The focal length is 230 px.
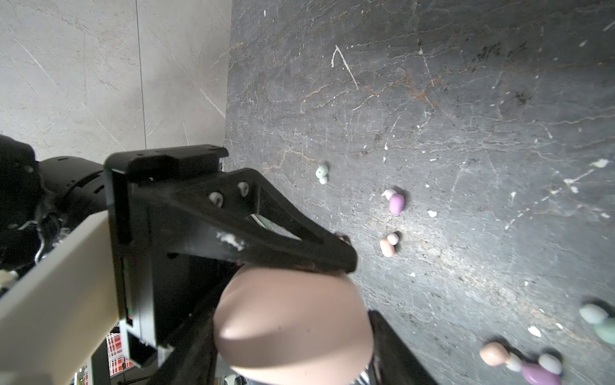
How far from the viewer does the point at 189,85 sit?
0.587m

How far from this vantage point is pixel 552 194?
0.615 ft

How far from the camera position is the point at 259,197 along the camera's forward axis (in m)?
0.124

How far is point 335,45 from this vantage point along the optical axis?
31.1 centimetres

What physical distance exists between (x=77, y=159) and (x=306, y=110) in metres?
0.287

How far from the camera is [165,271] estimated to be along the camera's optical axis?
0.097 meters

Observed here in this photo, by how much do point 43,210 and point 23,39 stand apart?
521 millimetres

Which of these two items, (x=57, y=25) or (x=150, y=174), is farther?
(x=57, y=25)

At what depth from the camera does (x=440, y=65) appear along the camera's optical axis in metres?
0.228

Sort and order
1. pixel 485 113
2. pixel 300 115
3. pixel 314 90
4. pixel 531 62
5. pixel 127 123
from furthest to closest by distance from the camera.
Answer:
pixel 127 123 → pixel 300 115 → pixel 314 90 → pixel 485 113 → pixel 531 62

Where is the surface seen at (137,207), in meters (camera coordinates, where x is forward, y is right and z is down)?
(0.084, -0.065, 0.005)

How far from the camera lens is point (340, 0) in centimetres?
29.8

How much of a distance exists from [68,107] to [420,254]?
699 mm

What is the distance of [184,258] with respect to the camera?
104 mm

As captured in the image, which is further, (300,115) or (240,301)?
(300,115)

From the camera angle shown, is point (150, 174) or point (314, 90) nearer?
point (150, 174)

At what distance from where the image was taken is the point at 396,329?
30.0 cm

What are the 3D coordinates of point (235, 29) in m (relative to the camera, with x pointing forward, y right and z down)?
(0.506, -0.165, -0.344)

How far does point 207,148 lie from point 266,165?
1.174ft

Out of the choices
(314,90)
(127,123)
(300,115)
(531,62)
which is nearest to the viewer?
(531,62)

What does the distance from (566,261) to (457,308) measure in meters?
0.095

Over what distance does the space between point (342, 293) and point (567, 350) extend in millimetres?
229

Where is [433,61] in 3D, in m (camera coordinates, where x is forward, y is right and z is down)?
(0.232, 0.122, -0.119)
